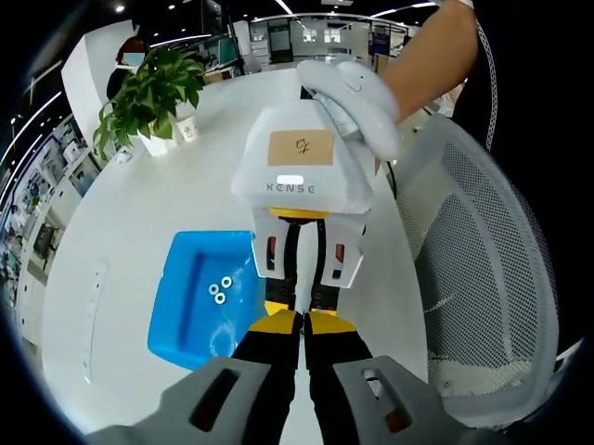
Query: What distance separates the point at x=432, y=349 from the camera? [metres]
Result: around 0.178 m
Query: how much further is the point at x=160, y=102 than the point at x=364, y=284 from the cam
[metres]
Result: around 0.116 m
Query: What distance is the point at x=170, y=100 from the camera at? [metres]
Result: around 0.377 m
